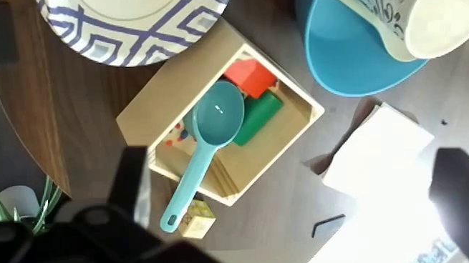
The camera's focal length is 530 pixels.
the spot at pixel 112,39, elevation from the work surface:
3 cm.
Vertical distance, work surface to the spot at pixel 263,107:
3 cm.
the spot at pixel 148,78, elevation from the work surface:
0 cm.
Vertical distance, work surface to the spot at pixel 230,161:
3 cm.
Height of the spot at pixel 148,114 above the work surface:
3 cm.
